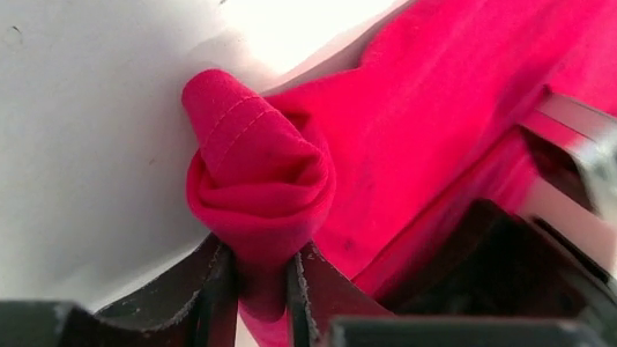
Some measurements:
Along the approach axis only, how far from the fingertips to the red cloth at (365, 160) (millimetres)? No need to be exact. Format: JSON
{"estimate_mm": 30}
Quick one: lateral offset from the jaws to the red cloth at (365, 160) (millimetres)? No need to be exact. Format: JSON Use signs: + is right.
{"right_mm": 36}
